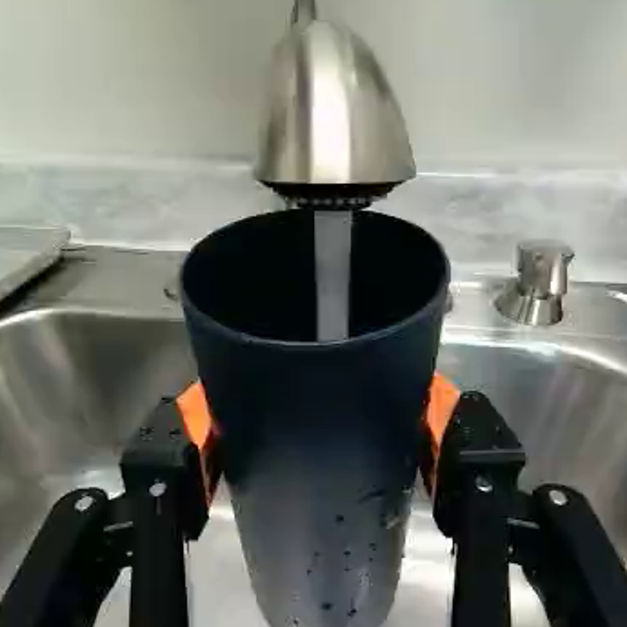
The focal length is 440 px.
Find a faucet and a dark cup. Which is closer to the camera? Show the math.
Faucet: pixel (531, 298), depth ≈ 35.3 cm
Dark cup: pixel (318, 418), depth ≈ 10.2 cm
Compare the depths: 10.2 < 35.3
Closer to the camera: dark cup
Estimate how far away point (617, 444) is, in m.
0.31
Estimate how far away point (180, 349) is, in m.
0.38
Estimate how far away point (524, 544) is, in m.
0.12
